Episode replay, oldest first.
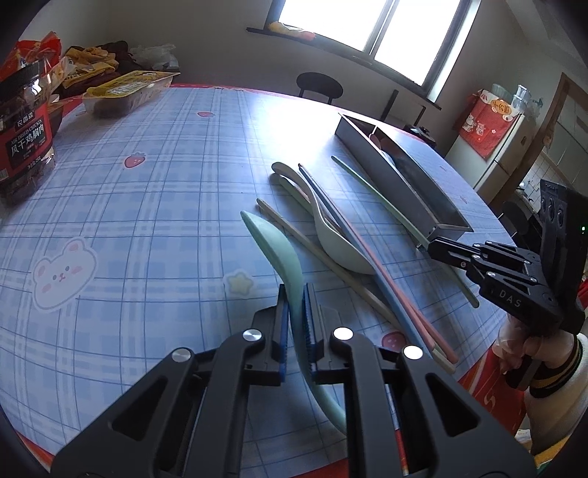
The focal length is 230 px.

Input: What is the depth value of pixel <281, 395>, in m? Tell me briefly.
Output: Roughly 0.10 meters from the viewpoint.
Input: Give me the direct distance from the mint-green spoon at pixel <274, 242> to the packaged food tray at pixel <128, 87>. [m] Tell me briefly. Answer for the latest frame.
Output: They're about 0.37 meters apart.
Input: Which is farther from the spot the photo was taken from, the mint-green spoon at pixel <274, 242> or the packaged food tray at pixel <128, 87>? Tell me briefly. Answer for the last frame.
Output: The packaged food tray is deeper.
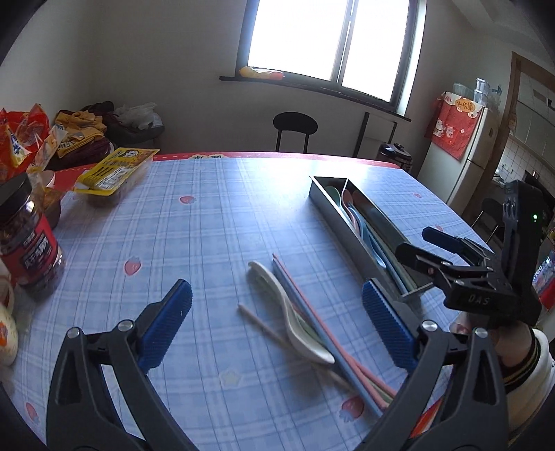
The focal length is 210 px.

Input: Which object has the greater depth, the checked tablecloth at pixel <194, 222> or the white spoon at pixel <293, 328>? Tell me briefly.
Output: The checked tablecloth is farther.
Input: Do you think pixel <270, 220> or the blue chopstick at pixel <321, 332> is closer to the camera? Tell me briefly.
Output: That would be the blue chopstick at pixel <321, 332>.
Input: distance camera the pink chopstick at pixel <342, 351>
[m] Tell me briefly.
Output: It's roughly 0.17 meters from the lens.
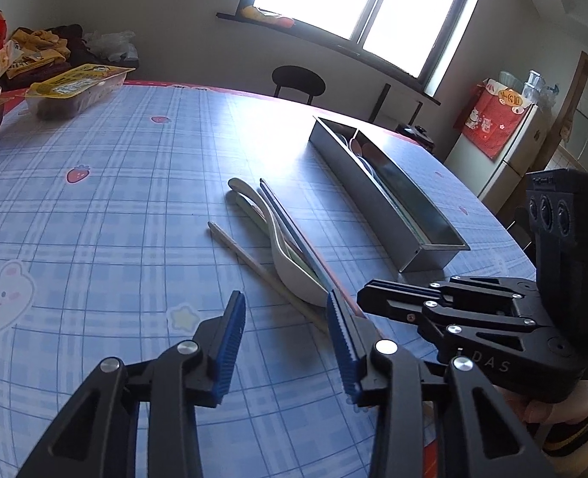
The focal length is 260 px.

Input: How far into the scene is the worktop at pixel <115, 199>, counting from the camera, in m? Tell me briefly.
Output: That's 0.18 meters.
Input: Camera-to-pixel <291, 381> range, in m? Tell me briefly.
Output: About 0.13 meters from the camera.
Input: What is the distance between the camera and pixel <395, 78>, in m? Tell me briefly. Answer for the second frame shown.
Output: Approximately 1.33 meters.
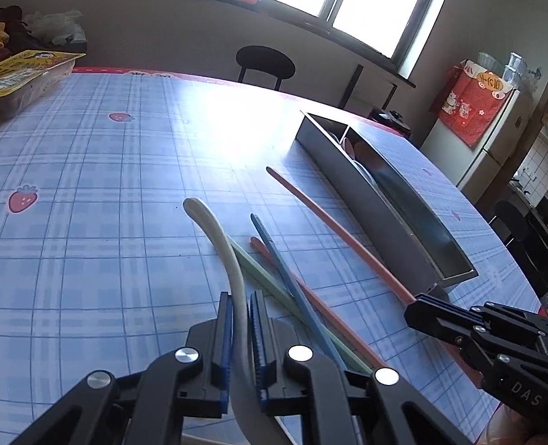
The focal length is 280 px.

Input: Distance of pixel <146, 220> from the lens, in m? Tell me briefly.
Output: I'd say 0.18 meters.
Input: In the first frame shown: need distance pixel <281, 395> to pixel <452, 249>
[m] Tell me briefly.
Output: Somewhere around 0.18 meters.
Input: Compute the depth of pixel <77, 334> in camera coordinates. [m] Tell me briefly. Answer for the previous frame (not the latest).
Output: Maybe 0.10 meters.
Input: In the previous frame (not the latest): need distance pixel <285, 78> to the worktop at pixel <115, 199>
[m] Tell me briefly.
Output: Straight line: 1.08 meters.
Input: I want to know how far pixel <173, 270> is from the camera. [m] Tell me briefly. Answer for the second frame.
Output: Depth: 0.23 meters.
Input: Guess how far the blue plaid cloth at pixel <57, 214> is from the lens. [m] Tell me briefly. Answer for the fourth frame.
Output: Approximately 0.15 meters.
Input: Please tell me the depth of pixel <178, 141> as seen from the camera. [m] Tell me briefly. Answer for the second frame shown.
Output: Approximately 1.09 meters.
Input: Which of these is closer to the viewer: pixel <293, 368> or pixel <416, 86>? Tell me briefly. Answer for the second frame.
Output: Should be pixel <293, 368>.
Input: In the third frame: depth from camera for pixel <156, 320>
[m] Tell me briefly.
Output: Roughly 0.13 meters.
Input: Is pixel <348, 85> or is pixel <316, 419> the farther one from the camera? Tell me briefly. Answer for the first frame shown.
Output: It would be pixel <348, 85>.
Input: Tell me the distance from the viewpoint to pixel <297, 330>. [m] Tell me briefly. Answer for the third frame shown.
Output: Roughly 0.16 meters.
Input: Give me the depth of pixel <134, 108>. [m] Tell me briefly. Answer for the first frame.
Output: Estimated at 0.25 meters.
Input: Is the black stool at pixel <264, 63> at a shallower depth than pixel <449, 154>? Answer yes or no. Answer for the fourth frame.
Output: Yes.
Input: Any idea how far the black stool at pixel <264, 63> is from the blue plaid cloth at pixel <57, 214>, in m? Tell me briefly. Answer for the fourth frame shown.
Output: Around 1.08 meters.
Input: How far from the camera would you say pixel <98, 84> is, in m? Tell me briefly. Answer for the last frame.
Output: About 0.31 meters from the camera.
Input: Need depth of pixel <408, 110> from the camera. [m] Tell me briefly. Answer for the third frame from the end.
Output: About 1.41 meters.
